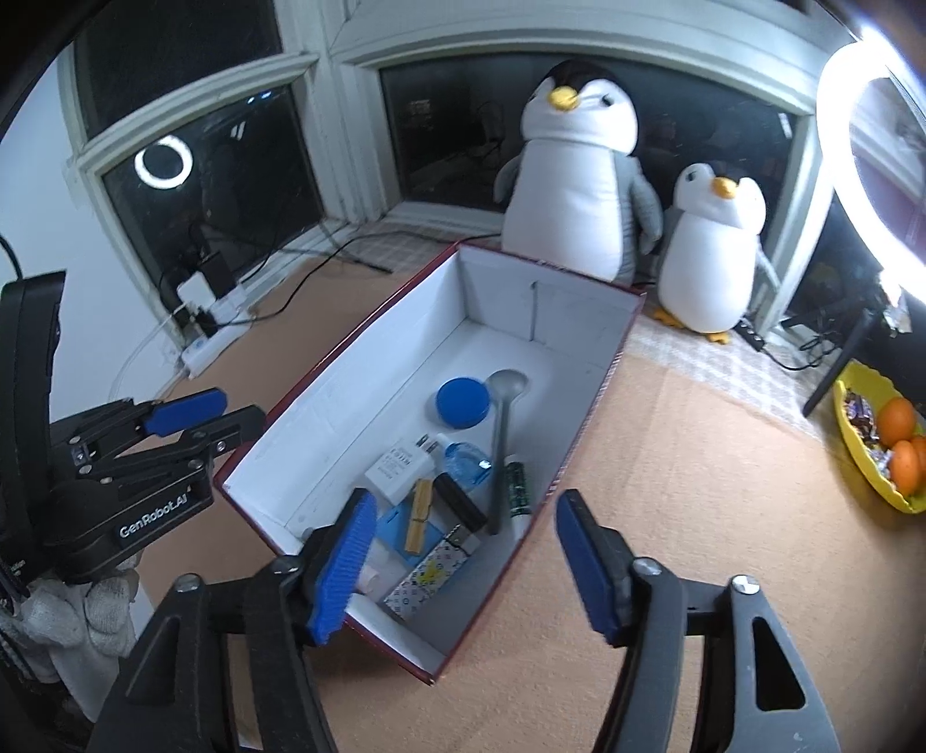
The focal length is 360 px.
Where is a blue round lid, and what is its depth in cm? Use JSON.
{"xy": [461, 402], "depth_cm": 31.9}
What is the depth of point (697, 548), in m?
0.227
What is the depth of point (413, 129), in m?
0.486
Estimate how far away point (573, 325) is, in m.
0.329
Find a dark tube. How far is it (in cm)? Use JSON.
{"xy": [517, 486], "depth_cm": 26.4}
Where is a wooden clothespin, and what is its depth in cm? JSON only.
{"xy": [419, 515], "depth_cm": 25.4}
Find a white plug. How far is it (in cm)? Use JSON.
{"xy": [400, 470], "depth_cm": 26.8}
